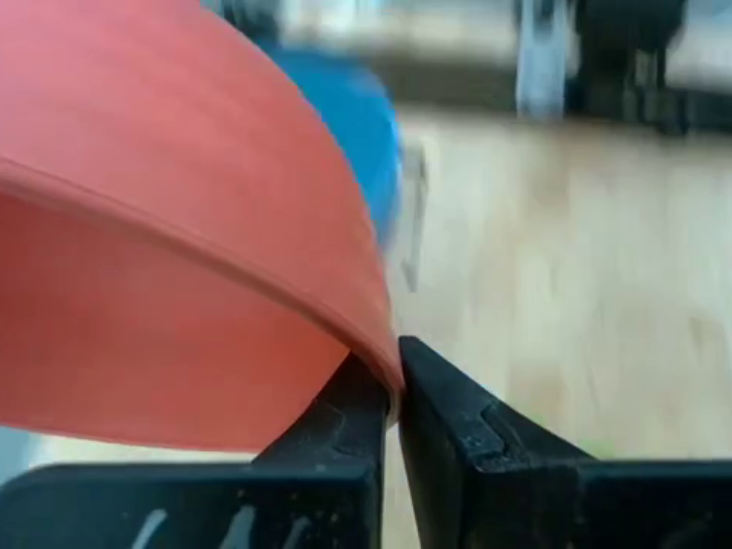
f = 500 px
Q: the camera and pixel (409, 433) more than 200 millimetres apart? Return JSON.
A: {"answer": false}
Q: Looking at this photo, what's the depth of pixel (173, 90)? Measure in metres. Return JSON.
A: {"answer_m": 0.069}
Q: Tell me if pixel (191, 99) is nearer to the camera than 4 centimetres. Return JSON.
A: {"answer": false}
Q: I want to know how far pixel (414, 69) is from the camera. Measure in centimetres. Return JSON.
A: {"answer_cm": 58.9}
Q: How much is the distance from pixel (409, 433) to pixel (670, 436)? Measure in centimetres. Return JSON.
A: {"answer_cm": 41.5}
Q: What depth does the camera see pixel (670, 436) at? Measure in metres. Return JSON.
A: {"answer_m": 0.409}
